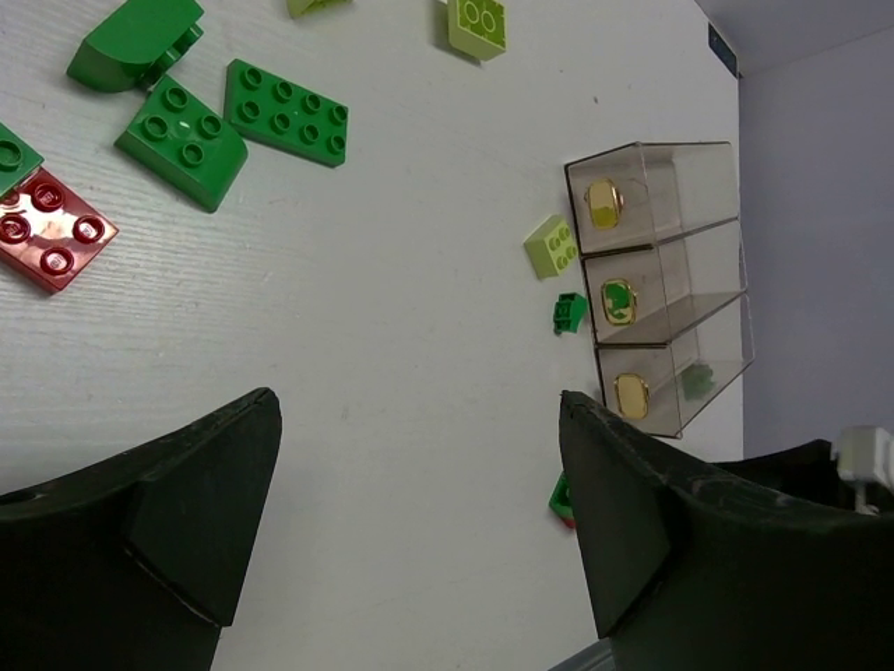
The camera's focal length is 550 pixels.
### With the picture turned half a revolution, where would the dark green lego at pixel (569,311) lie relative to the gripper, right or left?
left

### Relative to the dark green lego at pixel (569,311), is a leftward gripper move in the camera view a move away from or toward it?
away from

